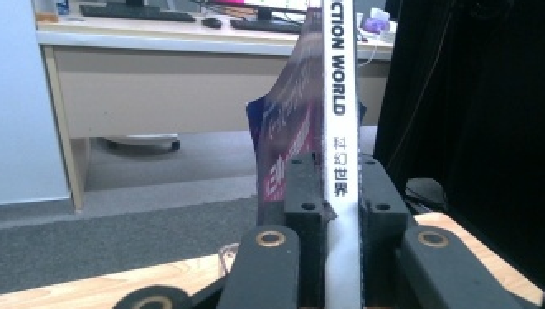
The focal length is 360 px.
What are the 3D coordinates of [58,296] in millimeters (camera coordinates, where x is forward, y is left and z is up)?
(449, 261, -174)

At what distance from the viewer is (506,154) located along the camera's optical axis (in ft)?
4.369

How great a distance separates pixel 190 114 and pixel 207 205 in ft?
1.376

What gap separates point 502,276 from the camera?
55.6cm

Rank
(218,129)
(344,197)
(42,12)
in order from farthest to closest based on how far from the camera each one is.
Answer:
(218,129) → (42,12) → (344,197)

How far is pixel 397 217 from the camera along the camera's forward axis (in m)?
0.075

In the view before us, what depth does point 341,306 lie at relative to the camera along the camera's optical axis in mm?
75

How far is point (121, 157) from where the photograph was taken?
1942 mm

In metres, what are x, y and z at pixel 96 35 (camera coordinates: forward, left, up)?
(1.262, 0.597, 0.405)

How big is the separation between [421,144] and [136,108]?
1.271 metres

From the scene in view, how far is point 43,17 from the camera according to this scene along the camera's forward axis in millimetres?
1233

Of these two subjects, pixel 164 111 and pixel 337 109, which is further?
pixel 164 111

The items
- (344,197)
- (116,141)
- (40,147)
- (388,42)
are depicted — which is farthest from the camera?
(116,141)

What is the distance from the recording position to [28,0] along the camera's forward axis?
1.148 meters

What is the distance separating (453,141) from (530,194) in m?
0.425

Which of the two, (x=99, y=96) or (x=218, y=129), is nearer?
(x=99, y=96)

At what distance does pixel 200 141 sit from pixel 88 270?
1.076m

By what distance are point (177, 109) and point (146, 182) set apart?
46.3 centimetres

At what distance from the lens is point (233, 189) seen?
1.793 metres

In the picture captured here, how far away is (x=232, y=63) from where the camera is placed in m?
1.493

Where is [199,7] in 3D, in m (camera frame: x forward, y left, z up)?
(1.810, 0.361, 0.727)

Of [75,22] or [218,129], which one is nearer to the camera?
[75,22]

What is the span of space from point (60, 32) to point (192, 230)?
0.848 meters
